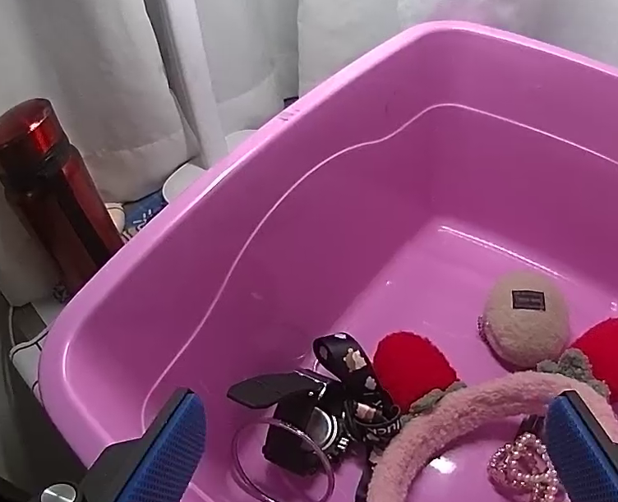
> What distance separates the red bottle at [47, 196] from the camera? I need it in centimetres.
The depth is 34.9 cm.
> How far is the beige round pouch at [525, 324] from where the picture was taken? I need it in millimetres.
The camera is 323 mm from the beige round pouch at [525, 324].
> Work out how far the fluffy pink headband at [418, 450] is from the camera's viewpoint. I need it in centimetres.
About 29.2 cm from the camera.
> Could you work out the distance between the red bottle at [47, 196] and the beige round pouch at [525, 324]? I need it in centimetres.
It's about 36.5 cm.
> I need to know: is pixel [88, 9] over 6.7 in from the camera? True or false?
True
